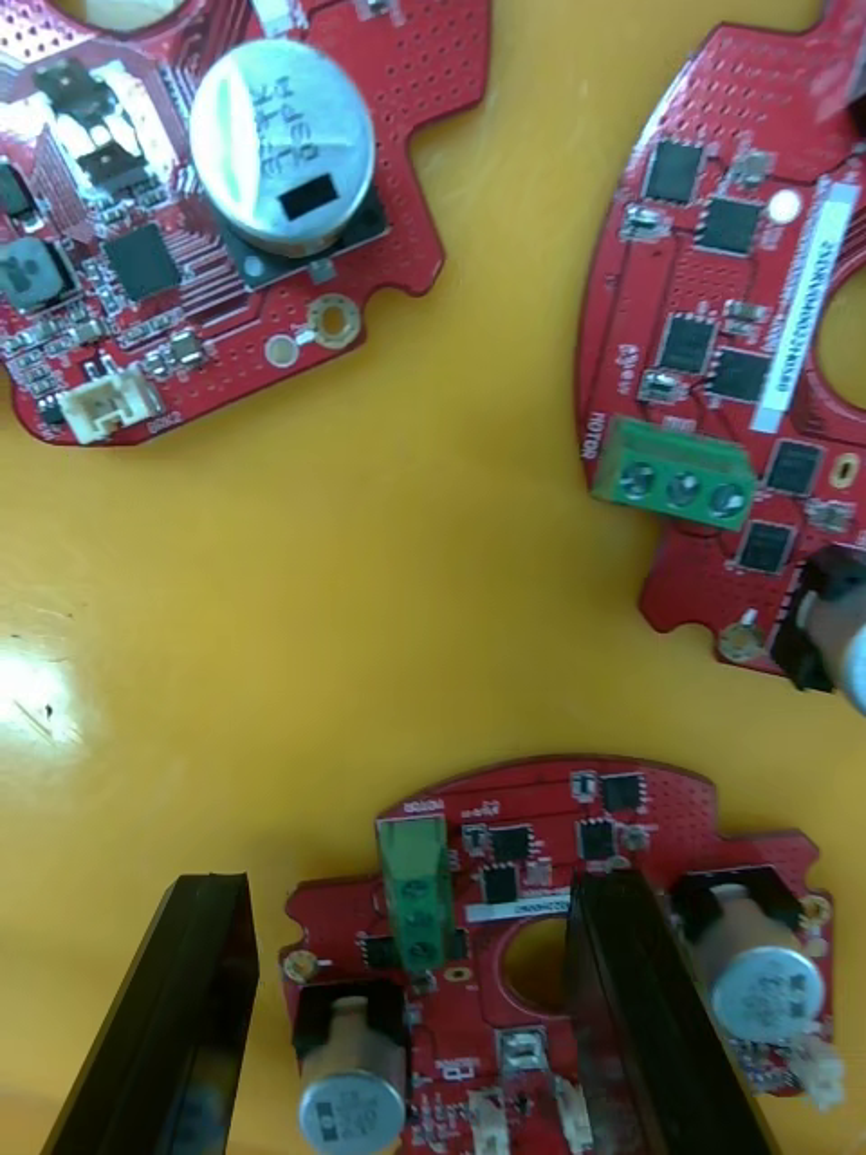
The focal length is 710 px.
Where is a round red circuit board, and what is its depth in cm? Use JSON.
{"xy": [717, 262], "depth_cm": 8.2}
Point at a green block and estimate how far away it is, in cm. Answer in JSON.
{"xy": [632, 462], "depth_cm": 7.8}
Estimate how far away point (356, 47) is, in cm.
7.4
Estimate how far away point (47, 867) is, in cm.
11.7
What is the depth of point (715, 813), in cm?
11.2
